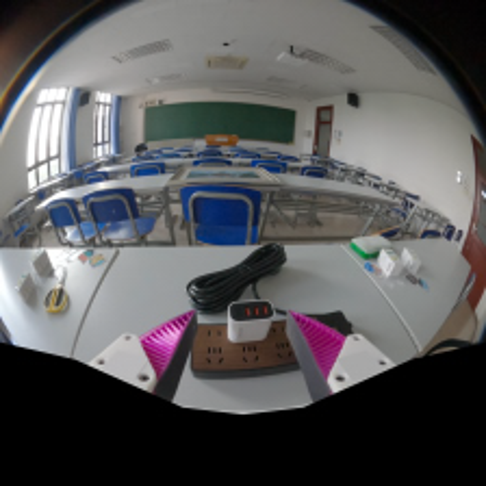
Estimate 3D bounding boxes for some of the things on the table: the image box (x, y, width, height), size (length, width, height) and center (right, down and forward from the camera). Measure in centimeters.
coiled black cable: [187, 243, 99, 69], [19.4, 6.1, 4.8], [-0.1, 6.3, 32.8] cm

